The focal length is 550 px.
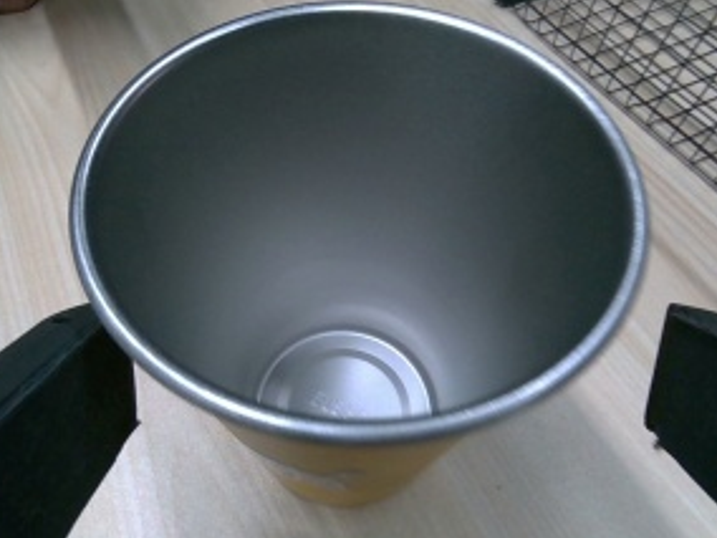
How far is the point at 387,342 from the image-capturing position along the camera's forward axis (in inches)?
6.98

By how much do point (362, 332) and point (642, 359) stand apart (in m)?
0.10

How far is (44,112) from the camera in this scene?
0.806 ft

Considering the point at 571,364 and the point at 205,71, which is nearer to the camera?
the point at 571,364

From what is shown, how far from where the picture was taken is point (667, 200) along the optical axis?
234mm

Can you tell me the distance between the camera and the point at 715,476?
78 millimetres

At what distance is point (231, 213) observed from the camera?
126mm

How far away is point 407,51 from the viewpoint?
0.363 ft

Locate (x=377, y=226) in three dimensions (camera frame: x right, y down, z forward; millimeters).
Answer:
(5, -11, 145)

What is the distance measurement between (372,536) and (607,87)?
233 mm

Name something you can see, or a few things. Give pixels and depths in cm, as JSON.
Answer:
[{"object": "steel-lined yellow cup", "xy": [357, 228], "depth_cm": 14.6}]

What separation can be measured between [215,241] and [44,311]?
10.5cm

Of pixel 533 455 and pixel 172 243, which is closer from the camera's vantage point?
pixel 172 243

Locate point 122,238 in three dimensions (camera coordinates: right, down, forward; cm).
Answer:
(-4.0, -0.5, 9.2)

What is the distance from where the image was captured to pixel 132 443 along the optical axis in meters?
0.17

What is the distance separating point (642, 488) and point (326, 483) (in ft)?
0.37

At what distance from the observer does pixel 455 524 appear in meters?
0.16

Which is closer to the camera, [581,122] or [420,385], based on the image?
[581,122]
